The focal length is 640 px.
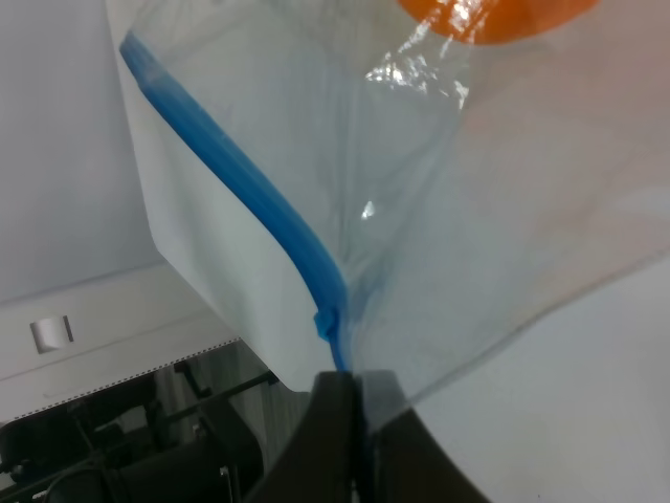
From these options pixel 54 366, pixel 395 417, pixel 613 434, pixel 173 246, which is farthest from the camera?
pixel 54 366

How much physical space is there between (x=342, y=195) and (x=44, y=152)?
541mm

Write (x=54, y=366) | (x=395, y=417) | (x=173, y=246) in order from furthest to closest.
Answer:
(x=54, y=366), (x=173, y=246), (x=395, y=417)

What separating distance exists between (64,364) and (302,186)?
1.113 meters

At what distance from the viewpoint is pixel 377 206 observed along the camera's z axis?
1.128ft

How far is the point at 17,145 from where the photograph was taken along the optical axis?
2.463 feet

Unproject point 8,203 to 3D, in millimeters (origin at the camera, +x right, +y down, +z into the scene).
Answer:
(-397, -59, 778)

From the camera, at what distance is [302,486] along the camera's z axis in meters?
0.080

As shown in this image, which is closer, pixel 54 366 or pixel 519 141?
pixel 519 141

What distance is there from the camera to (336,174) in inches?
14.71

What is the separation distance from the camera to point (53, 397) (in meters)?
1.363

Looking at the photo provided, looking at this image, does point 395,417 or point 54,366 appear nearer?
point 395,417

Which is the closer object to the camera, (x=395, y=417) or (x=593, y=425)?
(x=395, y=417)

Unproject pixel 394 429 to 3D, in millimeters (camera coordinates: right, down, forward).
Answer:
(8, 26, 94)

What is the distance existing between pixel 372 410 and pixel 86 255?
840mm

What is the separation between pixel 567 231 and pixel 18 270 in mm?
762

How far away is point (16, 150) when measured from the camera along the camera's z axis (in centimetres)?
75.3

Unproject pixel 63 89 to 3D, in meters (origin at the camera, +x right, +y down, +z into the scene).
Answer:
(-0.318, -0.189, 0.749)

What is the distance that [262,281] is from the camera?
52.6 centimetres

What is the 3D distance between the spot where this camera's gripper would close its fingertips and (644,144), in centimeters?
16.2

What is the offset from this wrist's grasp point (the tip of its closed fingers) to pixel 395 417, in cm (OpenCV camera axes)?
(0.6, -0.5, -2.3)

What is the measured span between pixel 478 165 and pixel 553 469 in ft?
0.465

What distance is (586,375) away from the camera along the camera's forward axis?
0.849 ft

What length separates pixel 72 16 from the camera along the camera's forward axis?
718 millimetres

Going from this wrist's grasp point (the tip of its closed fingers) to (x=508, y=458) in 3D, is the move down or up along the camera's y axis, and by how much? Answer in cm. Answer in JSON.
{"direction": "down", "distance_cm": 7.1}

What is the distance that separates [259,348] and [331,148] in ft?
0.842

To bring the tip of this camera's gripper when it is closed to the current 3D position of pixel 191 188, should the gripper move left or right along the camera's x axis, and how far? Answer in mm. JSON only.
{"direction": "left", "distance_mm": 143}
